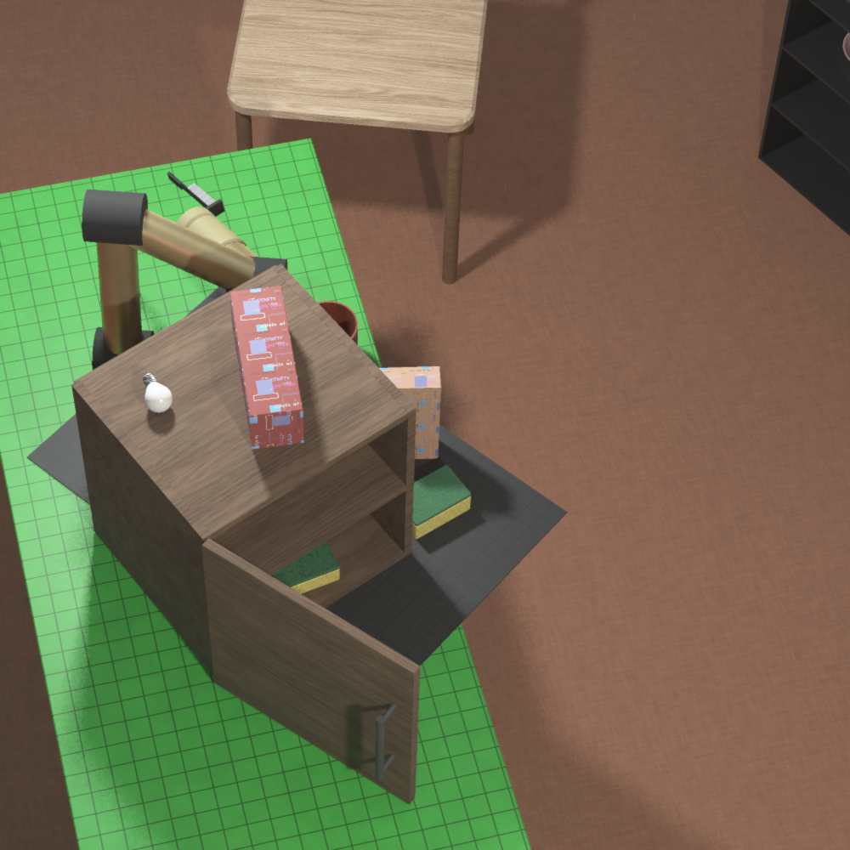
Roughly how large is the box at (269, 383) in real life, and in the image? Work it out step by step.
True span ≈ 21.8 cm
Edges: (255, 289), (279, 445)
Span in pixels = √((279 - 255)² + (445 - 289)²) = 158 px
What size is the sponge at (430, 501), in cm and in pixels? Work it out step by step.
True span ≈ 8.6 cm
Edges: (413, 512), (462, 483)
Span in pixels = √((462 - 413)² + (512 - 483)²) = 57 px
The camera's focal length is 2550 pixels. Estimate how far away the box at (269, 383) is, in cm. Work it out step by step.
Distance = focal length × true span / span in pixels = 2550 × 21.8 / 158 = 351.8 cm
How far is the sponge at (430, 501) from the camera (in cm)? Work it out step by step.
Distance = focal length × true span / span in pixels = 2550 × 8.6 / 57 = 384.7 cm
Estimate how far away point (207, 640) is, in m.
3.495
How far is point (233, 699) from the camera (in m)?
3.548
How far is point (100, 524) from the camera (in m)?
3.650
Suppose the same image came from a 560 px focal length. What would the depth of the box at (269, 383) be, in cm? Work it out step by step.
Distance = focal length × true span / span in pixels = 560 × 21.8 / 158 = 77.3 cm
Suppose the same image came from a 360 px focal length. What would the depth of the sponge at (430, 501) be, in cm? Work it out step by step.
Distance = focal length × true span / span in pixels = 360 × 8.6 / 57 = 54.3 cm
